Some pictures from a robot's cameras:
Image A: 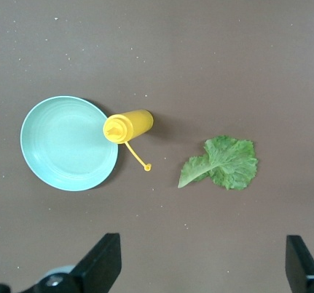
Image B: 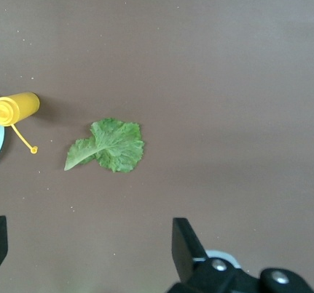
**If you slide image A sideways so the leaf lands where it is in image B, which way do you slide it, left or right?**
Left.

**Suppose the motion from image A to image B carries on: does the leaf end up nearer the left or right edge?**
Left.

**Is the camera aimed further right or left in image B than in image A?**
Right.

